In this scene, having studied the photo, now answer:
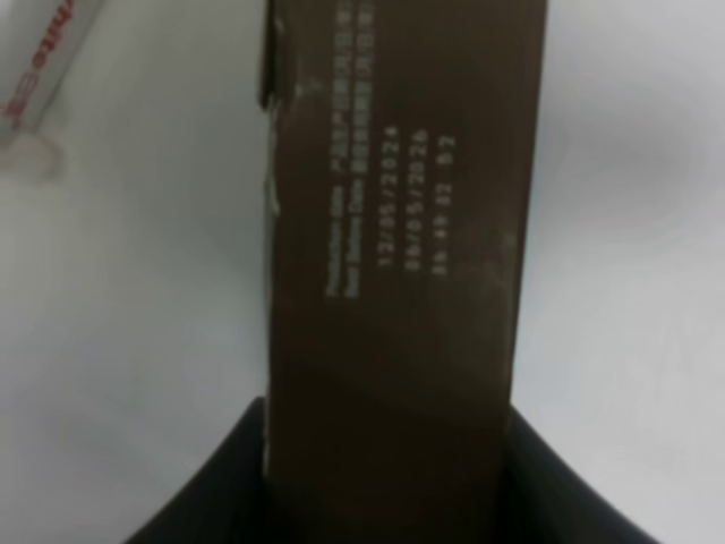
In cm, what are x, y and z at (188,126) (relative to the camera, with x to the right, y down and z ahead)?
(-4.0, -3.3, 15.6)

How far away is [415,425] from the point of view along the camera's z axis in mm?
89

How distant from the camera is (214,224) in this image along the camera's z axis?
0.527ft

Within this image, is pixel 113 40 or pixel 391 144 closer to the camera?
pixel 391 144

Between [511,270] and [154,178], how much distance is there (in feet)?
0.33

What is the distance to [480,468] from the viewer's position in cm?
9.2

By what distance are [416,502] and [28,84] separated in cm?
12.3

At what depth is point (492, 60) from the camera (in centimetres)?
8.4

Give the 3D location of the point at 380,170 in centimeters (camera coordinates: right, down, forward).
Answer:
(0.2, -1.2, 8.4)

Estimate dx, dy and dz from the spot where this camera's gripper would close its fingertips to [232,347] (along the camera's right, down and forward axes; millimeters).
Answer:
(-34, -12, 46)

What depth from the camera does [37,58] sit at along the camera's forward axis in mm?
150

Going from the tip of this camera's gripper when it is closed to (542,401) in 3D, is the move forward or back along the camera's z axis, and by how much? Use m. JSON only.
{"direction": "forward", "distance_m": 0.041}

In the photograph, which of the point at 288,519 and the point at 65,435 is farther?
the point at 65,435

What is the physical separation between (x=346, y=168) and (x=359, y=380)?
27 millimetres

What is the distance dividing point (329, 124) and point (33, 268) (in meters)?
0.11

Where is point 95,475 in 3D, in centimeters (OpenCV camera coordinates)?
(-3.4, 2.6, 8.8)

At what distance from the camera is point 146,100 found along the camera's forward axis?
15.6 centimetres

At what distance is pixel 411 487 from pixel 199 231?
0.09 m

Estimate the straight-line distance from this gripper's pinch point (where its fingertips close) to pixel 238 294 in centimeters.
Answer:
5.9

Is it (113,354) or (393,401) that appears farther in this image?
(113,354)

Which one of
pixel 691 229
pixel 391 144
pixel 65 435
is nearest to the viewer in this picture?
pixel 391 144

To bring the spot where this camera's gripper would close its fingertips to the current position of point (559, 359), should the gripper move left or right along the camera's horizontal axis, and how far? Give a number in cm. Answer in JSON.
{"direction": "right", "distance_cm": 4.2}

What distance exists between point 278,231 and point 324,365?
0.058ft

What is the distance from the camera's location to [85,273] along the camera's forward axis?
0.17 metres

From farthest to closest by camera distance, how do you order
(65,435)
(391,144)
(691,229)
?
(65,435) → (691,229) → (391,144)

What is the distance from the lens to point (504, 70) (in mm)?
84

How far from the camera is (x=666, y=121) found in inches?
5.76
